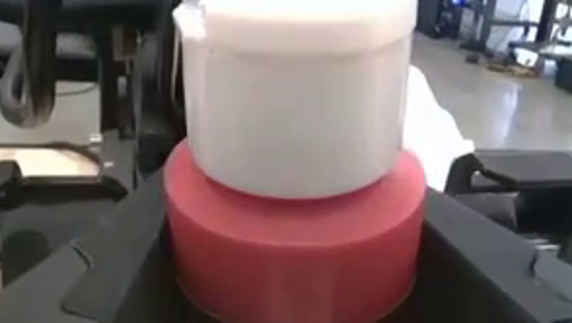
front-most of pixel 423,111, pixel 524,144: pixel 423,111
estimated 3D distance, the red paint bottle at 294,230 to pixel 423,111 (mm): 479
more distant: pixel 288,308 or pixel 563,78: pixel 563,78
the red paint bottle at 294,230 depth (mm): 76
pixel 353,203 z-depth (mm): 79
